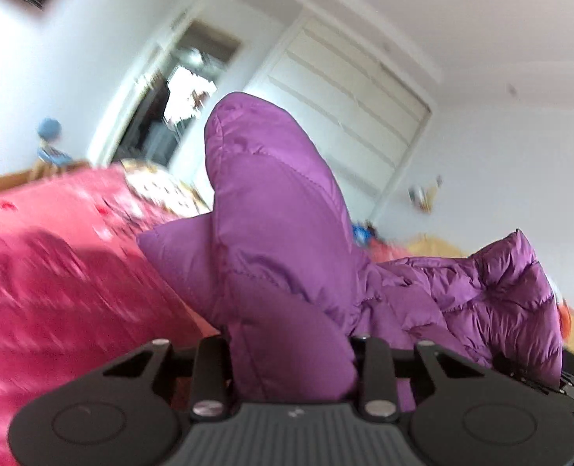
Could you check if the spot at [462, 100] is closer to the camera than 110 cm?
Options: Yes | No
No
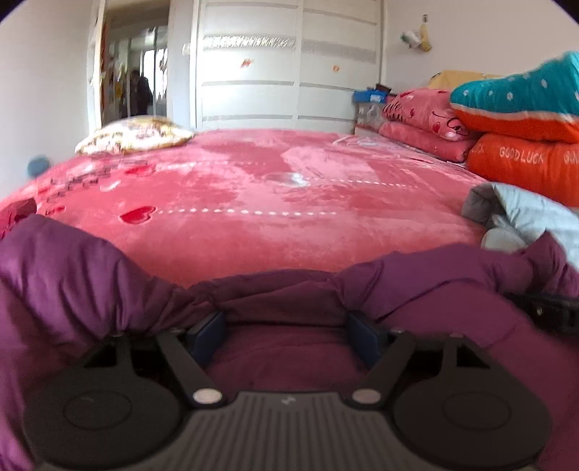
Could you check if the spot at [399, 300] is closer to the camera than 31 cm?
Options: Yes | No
Yes
